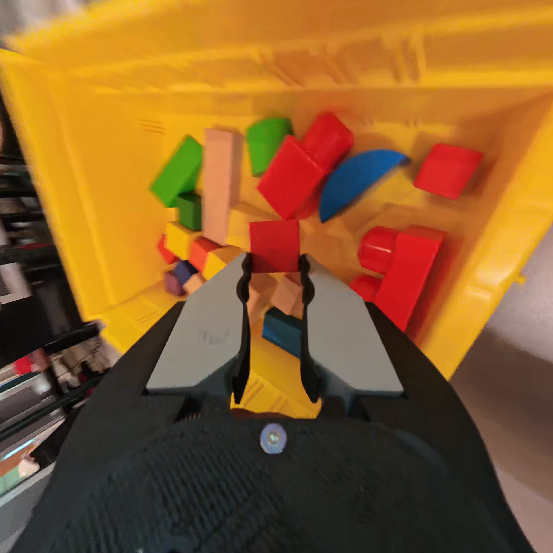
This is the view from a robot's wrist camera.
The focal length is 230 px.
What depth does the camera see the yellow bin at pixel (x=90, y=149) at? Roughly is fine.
8 in
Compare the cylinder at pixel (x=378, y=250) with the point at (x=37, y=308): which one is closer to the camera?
the cylinder at pixel (x=378, y=250)
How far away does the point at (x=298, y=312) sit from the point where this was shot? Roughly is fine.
8 in
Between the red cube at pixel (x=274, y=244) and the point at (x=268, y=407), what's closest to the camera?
the red cube at pixel (x=274, y=244)
